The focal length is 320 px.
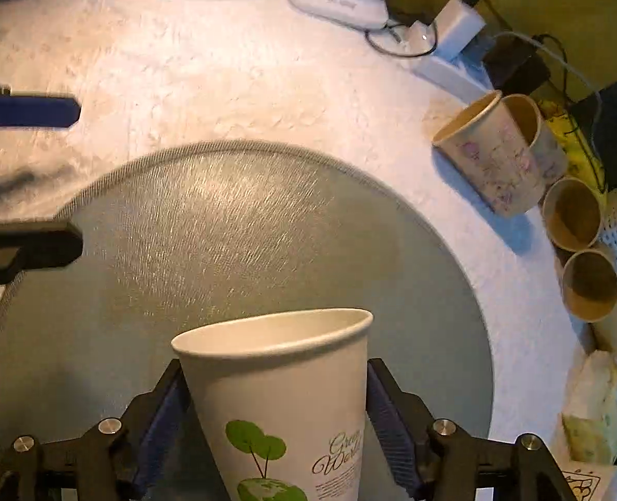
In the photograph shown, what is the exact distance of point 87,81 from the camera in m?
0.157

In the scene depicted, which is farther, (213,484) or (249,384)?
(213,484)

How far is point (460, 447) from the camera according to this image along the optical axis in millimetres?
63

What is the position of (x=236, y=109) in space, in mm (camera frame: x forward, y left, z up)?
(185, 43, 91)

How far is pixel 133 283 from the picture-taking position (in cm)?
13.6

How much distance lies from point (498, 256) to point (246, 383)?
0.229 meters

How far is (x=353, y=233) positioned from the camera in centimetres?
18.2

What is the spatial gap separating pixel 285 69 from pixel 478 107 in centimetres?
15.8

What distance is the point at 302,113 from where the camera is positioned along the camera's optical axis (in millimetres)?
201

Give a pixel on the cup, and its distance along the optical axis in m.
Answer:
[281, 423], 0.074 m

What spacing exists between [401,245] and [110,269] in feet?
0.535

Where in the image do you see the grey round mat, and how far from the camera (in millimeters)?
(229, 210), 162 millimeters

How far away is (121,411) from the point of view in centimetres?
11.6

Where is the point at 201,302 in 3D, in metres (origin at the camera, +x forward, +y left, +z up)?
(0.144, 0.050, -0.024)

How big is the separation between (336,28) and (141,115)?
0.665ft

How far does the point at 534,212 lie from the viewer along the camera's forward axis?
267 millimetres

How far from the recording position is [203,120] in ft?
0.575

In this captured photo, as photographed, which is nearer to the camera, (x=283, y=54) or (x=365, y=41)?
(x=283, y=54)

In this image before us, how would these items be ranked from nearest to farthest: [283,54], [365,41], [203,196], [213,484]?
[213,484] < [203,196] < [283,54] < [365,41]
